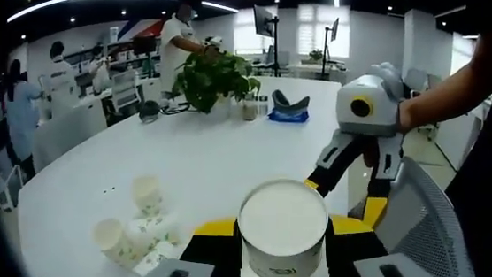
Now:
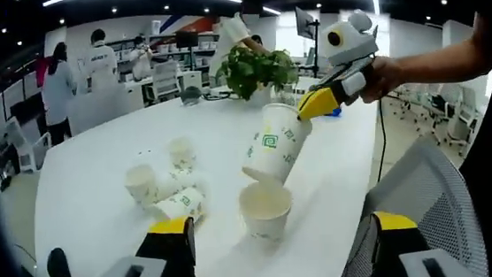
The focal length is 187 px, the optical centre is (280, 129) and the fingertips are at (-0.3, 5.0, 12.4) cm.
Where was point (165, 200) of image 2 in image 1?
[142, 262]
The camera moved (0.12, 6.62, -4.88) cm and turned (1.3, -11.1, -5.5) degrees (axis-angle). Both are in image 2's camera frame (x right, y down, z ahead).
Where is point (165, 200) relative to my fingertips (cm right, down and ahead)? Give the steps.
In image 1: (142, 262)
Lens distortion: too large to triangulate
Depth by eye ≈ 24.6 cm
Right of the camera ≈ -18.5 cm
Down from the camera ≈ 11.5 cm
Offset = (right, down, depth) - fingertips = (-18.5, 11.5, 24.6) - (-0.3, 5.0, 12.4) = (-18.2, 6.5, 12.2) cm
Would the fingertips close on that exact spot? no
